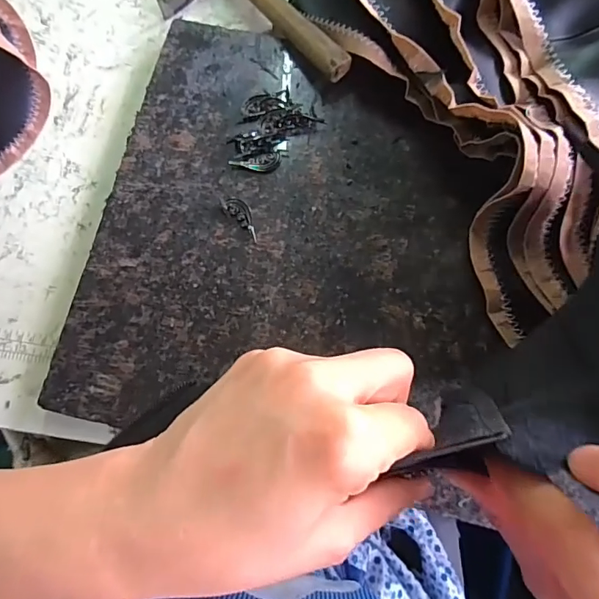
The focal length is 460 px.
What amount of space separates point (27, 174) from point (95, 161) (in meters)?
0.063

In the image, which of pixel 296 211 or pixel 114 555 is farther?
pixel 296 211

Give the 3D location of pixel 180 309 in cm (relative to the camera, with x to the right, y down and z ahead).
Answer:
(-9.4, 0.7, 35.7)

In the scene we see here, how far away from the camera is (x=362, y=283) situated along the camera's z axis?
14.36 inches

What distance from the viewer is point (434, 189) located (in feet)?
1.240

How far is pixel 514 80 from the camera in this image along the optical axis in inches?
13.50

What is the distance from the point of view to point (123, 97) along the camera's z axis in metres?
0.410

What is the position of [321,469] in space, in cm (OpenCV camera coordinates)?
(0.7, 5.4, 15.2)

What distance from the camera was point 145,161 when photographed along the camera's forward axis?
14.76 inches

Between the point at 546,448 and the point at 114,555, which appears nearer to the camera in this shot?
the point at 114,555

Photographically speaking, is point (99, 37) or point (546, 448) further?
point (99, 37)

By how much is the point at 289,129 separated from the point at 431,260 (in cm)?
16.1

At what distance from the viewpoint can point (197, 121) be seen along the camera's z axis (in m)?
0.382

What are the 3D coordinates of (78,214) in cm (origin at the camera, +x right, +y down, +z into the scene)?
(-19.7, -7.6, 38.9)

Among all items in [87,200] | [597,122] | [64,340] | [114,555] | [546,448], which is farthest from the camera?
[87,200]

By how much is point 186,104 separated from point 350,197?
167mm

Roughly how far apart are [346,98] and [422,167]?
0.294 feet

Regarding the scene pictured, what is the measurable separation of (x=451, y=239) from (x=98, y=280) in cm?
28.5

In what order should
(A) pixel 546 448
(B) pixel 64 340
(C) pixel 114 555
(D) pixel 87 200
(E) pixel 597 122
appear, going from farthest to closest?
1. (D) pixel 87 200
2. (B) pixel 64 340
3. (E) pixel 597 122
4. (A) pixel 546 448
5. (C) pixel 114 555

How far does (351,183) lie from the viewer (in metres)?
0.378

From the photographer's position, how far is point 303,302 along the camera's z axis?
361 mm

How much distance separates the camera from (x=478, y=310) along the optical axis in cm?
36.1

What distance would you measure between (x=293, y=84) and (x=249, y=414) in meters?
0.320
